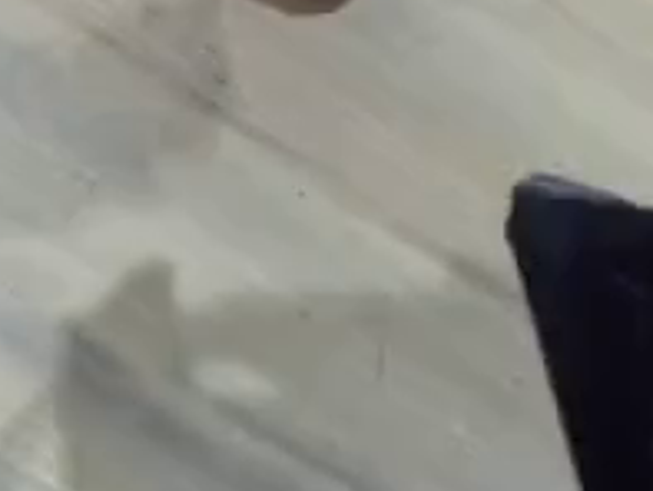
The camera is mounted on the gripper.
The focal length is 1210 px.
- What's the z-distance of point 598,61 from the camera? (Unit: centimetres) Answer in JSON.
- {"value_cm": 46.9}
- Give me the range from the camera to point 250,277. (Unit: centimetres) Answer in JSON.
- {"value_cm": 45.3}
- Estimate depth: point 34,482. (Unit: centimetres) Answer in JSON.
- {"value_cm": 44.3}
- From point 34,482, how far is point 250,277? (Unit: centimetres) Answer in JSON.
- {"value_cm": 10.8}
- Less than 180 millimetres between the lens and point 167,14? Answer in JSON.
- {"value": false}
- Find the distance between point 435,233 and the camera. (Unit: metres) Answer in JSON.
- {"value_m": 0.461}
